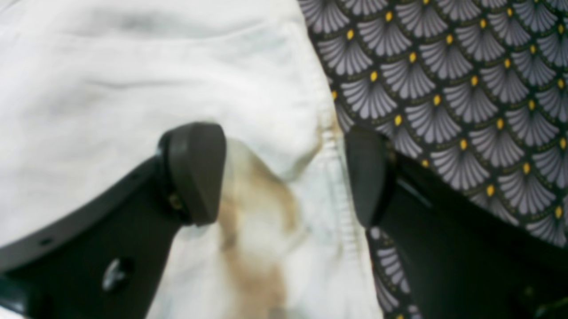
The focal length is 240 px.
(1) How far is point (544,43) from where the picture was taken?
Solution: roughly 0.148 m
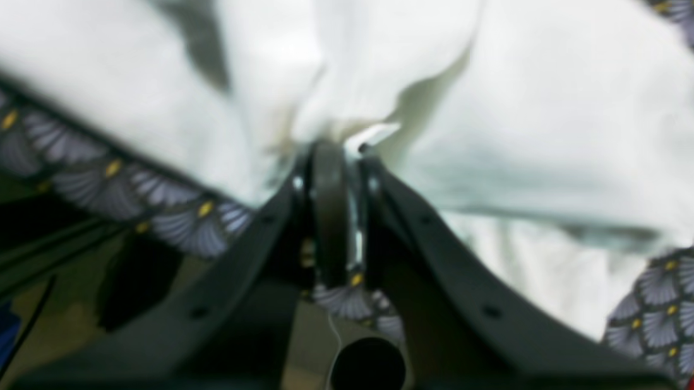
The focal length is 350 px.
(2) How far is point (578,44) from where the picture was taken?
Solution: roughly 0.154 m
